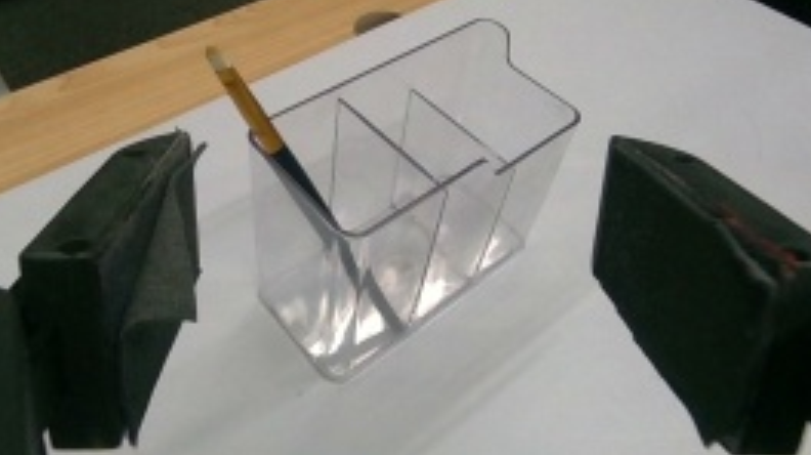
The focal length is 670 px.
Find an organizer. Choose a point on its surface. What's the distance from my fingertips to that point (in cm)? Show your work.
Where the fingertips would meet: pixel (389, 195), depth ≈ 11.4 cm
Organizer: pixel (428, 142), depth ≈ 29.0 cm
Ahead = object depth − fingertip depth = 29.0 − 11.4 = 17.6 cm
Right of the fingertips ≈ 3.2 cm
Down from the fingertips ≈ -1.1 cm
Total distance = √(ahead² + right² + down²) = √(17.6² + 3.2² + (-1.1)²) = 17.9 cm
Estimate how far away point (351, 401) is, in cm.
27.4
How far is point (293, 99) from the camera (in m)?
0.401
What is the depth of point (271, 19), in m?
0.497
